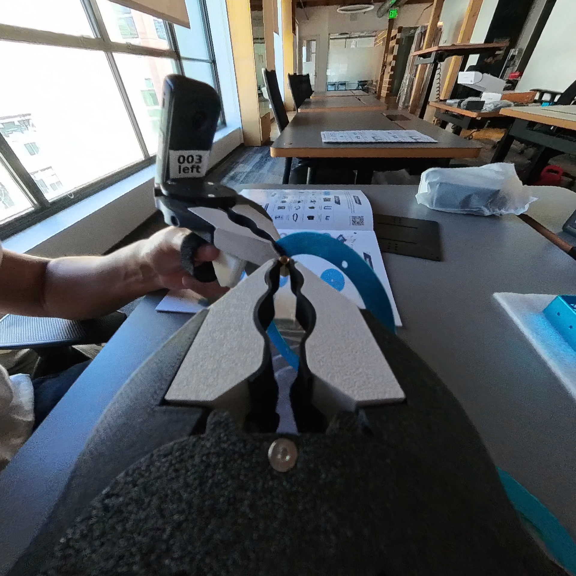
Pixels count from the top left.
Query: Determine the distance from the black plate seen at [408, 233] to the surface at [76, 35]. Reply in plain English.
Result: The distance separating the black plate seen at [408, 233] and the surface at [76, 35] is roughly 270.9 cm.
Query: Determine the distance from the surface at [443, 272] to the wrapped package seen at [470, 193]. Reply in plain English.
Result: The distance separating the surface at [443, 272] and the wrapped package seen at [470, 193] is roughly 21.4 cm.
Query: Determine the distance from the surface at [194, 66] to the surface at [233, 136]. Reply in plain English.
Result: The distance separating the surface at [194, 66] and the surface at [233, 136] is roughly 95.6 cm.
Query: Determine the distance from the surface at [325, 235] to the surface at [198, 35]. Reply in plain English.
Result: The distance separating the surface at [325, 235] and the surface at [198, 35] is roughly 478.0 cm.
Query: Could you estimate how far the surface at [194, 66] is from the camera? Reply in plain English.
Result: The camera is separated from the surface at [194, 66] by 323.6 cm.
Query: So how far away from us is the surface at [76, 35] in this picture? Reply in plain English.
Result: The estimated depth of the surface at [76, 35] from the camera is 169.8 cm.
